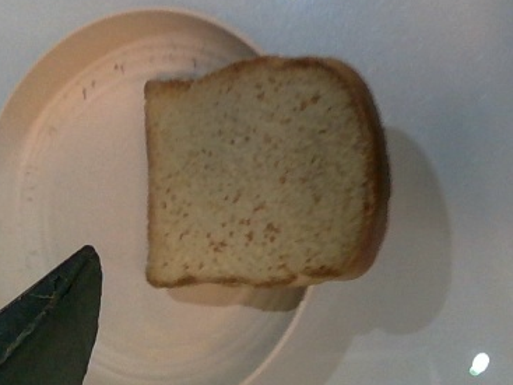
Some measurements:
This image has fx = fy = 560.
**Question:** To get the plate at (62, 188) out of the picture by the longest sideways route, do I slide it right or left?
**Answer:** Right.

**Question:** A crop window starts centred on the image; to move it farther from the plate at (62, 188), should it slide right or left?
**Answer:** Right.

